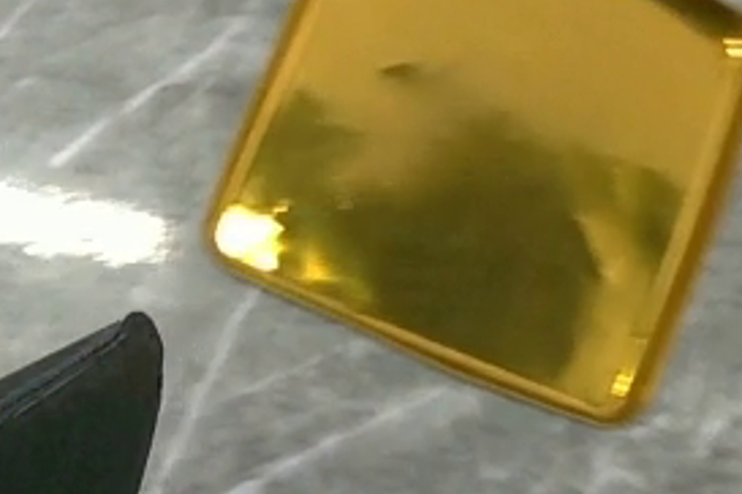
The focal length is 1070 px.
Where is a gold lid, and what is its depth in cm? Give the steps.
Location: (490, 139)
Endpoints: (283, 36), (710, 227)
Apparent span = sqrt((710 - 283)**2 + (227 - 36)**2) = 468 px
Physical span ~ 17.9 cm
Depth = focal length * physical span / apparent span = 1070 * 17.9 / 468 = 40.9 cm
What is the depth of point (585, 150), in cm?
41.3
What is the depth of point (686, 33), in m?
0.43
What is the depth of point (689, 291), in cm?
41.5
